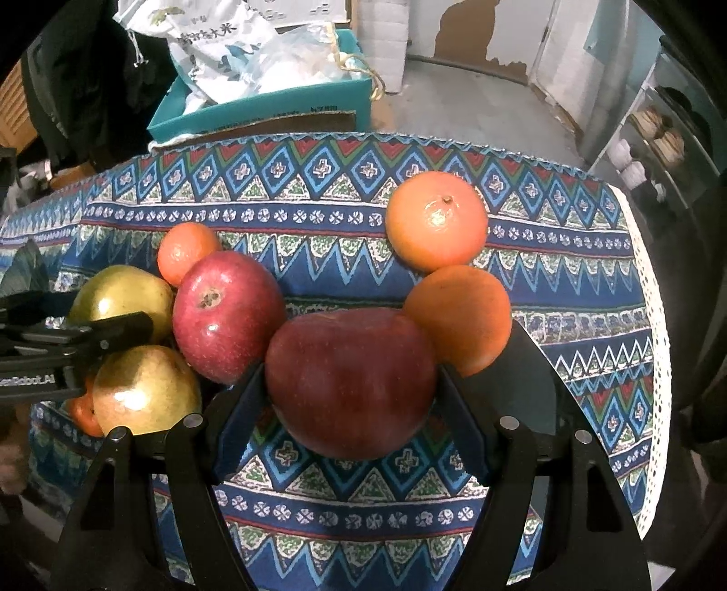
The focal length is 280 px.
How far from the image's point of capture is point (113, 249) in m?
0.185

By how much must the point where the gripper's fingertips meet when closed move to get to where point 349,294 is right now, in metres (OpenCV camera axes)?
(-0.003, -0.036, 0.059)

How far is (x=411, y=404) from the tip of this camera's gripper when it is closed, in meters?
0.044

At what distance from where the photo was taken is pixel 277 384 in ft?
0.308

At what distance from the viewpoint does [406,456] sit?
5.86 inches

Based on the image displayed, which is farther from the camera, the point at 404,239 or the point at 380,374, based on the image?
the point at 404,239

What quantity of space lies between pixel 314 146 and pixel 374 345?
0.186 meters

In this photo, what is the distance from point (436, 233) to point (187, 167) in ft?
0.748

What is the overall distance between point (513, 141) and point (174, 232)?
108.8 centimetres

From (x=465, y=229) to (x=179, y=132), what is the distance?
42.3 centimetres

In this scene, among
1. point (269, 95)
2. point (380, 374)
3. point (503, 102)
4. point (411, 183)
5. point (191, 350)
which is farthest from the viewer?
point (503, 102)

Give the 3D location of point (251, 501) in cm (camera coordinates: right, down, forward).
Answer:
(-6.3, 13.0, 13.3)

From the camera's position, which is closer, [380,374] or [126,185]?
[380,374]

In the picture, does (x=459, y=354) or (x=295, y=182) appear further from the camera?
(x=295, y=182)

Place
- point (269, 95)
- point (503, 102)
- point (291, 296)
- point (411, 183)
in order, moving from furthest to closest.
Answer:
point (503, 102)
point (269, 95)
point (291, 296)
point (411, 183)

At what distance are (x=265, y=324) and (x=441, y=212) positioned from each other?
11.3cm

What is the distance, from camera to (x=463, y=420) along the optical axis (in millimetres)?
77

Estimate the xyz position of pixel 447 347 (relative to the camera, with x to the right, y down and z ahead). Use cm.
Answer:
(4.7, 2.6, 13.0)

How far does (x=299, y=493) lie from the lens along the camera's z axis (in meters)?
0.138

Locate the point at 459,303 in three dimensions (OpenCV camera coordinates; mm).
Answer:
(53, 4, 131)

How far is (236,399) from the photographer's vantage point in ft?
0.265

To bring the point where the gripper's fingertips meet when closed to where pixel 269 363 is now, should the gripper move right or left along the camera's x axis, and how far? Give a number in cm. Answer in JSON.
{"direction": "left", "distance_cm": 3.2}

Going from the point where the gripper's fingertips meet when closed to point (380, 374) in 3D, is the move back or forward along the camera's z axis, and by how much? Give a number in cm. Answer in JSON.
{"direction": "back", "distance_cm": 4.2}

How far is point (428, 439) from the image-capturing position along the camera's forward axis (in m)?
0.153

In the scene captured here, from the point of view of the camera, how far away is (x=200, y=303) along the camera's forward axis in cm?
12.7

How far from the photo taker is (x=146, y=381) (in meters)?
0.105

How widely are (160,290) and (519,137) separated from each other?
1169 millimetres
